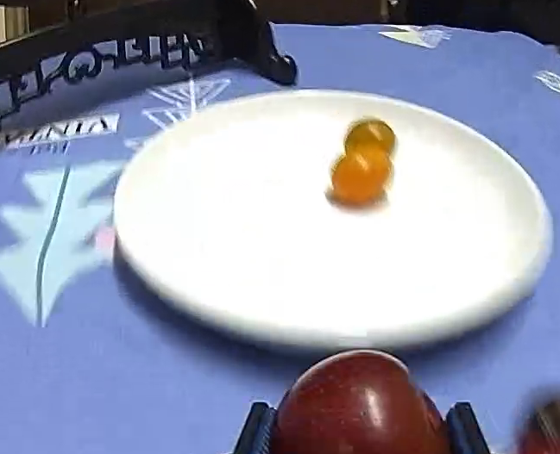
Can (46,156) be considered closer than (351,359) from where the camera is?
No

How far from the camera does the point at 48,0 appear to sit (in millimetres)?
397

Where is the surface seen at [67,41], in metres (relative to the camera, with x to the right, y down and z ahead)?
(-0.193, -0.168, 0.429)

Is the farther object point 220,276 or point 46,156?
point 46,156

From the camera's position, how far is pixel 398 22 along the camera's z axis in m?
1.214

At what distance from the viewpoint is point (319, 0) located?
1203 mm

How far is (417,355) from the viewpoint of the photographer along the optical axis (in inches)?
9.82

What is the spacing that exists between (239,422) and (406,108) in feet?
0.912

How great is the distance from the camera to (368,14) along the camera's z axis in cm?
123.3

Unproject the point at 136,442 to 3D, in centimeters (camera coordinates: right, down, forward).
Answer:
(-6.5, 9.1, 21.2)

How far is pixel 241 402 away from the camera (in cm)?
22.8

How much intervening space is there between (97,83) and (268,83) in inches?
6.82

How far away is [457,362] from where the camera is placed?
245 millimetres

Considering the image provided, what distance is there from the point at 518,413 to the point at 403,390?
0.504ft

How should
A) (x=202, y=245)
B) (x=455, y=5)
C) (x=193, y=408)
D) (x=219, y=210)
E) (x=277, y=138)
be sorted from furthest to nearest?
(x=455, y=5)
(x=277, y=138)
(x=219, y=210)
(x=202, y=245)
(x=193, y=408)

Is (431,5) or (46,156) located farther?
(431,5)

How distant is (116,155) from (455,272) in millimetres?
275

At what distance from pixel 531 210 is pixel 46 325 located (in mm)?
289

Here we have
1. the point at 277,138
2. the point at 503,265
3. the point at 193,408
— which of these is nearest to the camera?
the point at 193,408

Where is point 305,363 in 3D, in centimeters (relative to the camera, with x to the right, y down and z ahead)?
(1.1, 6.5, 24.6)

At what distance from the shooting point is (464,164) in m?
0.362

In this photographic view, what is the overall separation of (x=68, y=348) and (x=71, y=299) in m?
0.035

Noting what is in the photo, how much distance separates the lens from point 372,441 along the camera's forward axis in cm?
9.4
